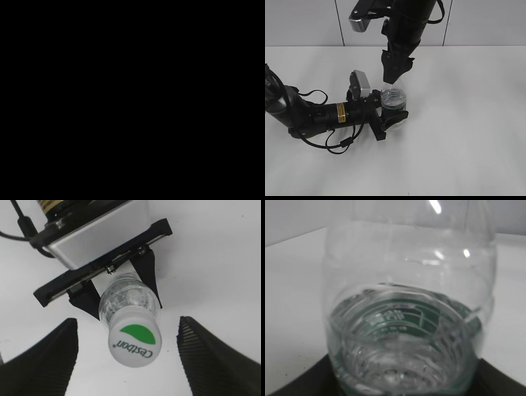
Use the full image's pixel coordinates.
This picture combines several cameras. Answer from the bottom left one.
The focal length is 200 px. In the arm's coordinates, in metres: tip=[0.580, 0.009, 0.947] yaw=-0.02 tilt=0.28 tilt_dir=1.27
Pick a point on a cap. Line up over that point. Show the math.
Cap: pixel (134, 342)
Spot straight below the gripper: (129, 332)
Offset right in the image ~ 0.001 m
Offset up in the image ~ 0.000 m
Image right, in the arm's axes = (cos(yaw), sin(yaw)) = (cos(-0.02), sin(-0.02)) = (1.000, -0.020)
Image up, in the arm's axes = (-sin(yaw), cos(yaw)) = (0.020, 1.000)
Move = offset right * image right + offset up * image up = 0.001 * (1.000, -0.020) + 0.000 * (0.020, 1.000) = (0.001, 0.000) m
New position = tip + move = (0.580, 0.009) + (0.001, 0.000) = (0.581, 0.009) m
Length of the move = sqrt(0.001**2 + 0.000**2) = 0.001 m
Lined up to begin with (within 0.02 m)? 0.001 < 0.02, so yes
